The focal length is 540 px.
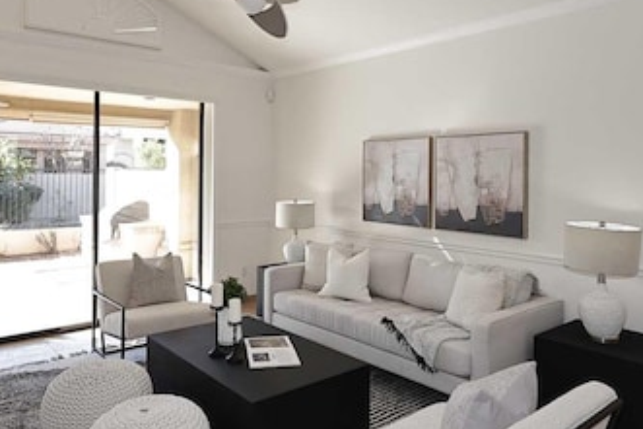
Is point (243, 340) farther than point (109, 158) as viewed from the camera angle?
No

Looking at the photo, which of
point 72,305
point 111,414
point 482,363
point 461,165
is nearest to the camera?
point 111,414

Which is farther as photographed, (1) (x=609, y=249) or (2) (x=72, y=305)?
(2) (x=72, y=305)

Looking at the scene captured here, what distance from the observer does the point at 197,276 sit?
19.9 feet

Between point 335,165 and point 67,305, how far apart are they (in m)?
2.91

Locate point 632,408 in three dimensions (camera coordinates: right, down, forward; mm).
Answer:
(1636, 1009, 3008)

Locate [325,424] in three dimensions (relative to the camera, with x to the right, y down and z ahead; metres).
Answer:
(0.02, 1.11, 3.02)

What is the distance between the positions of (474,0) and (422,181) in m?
1.52

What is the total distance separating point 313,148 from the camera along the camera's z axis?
19.2ft

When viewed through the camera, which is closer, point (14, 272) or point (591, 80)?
point (591, 80)

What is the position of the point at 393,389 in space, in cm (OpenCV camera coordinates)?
(49, 120, 391)

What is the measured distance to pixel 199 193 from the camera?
6.03m

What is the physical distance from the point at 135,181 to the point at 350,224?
222 centimetres

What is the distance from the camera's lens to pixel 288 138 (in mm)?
6215

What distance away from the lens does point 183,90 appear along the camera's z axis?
5.60 metres

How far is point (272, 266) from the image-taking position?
5.09 metres

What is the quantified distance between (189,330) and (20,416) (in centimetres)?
110

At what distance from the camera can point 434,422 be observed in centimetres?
247

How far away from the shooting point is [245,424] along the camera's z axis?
278cm

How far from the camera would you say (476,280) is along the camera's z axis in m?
3.84

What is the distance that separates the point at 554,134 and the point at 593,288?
3.52 feet

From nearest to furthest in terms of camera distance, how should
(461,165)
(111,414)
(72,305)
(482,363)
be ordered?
(111,414) < (482,363) < (461,165) < (72,305)

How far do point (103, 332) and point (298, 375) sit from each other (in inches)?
79.6
